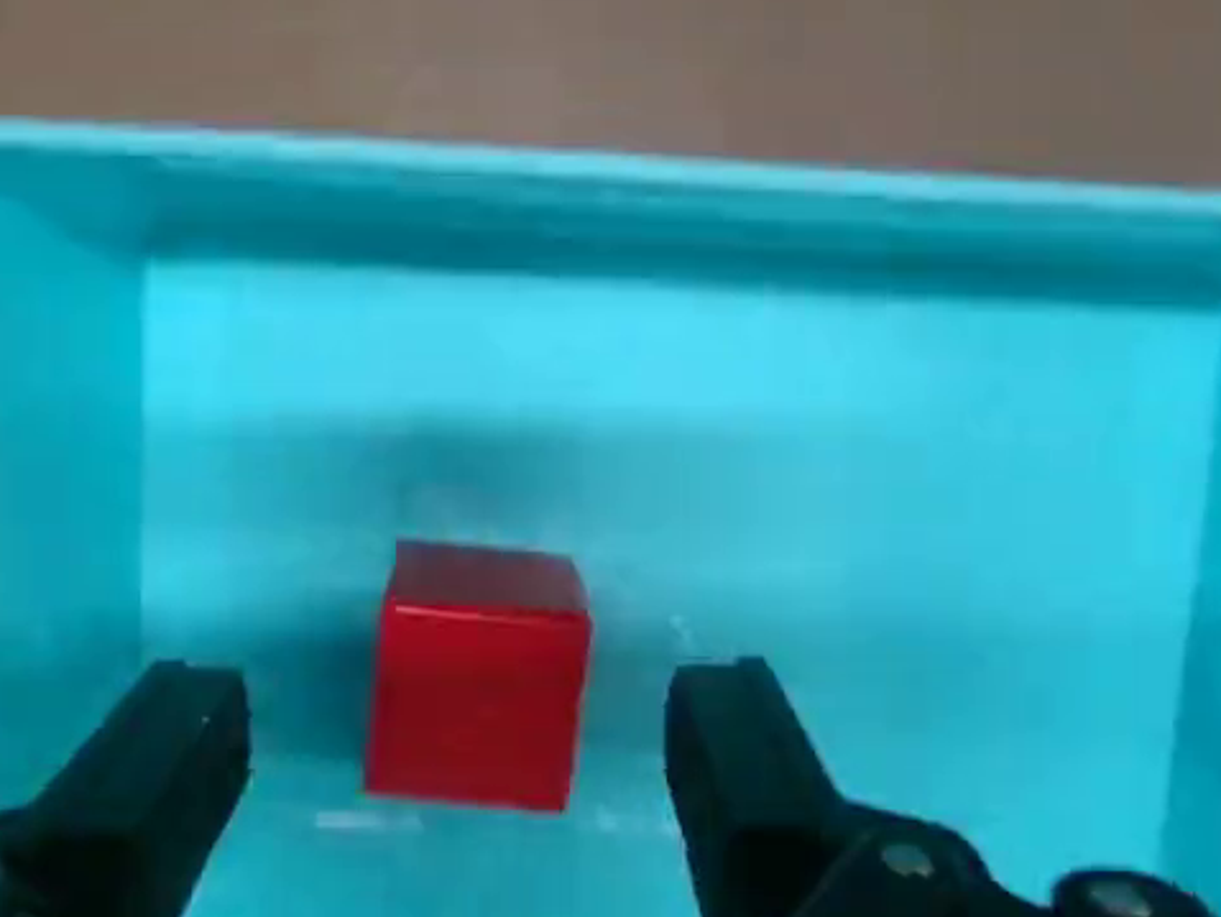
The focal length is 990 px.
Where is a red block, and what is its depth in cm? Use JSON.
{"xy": [481, 675], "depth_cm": 20.4}
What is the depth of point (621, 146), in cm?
26.7
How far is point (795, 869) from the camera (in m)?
0.100
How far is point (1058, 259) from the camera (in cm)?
26.9
